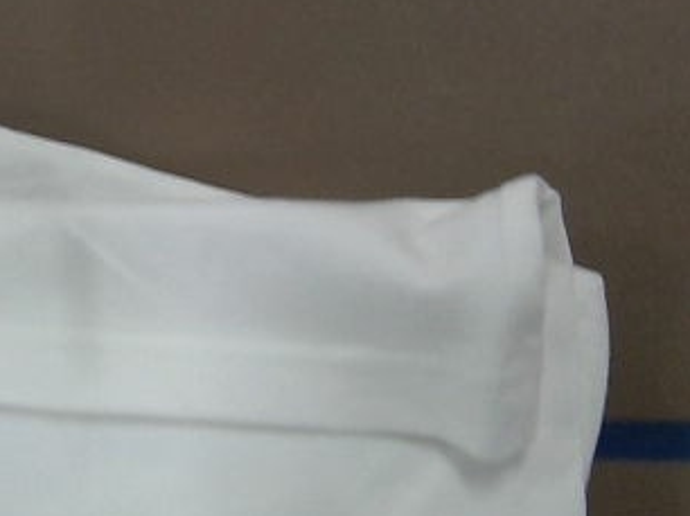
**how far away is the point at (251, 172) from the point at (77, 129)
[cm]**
Around 5.1 cm

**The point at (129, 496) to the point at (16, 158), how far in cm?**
Around 9.8 cm

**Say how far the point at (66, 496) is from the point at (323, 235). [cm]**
Around 10.1 cm

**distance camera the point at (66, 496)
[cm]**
Around 27.9 cm

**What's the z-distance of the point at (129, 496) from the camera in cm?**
Around 27.5 cm

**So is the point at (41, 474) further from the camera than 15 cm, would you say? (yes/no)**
Yes

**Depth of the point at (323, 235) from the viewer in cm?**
Around 26.7 cm

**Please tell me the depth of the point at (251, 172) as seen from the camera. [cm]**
Around 27.4 cm

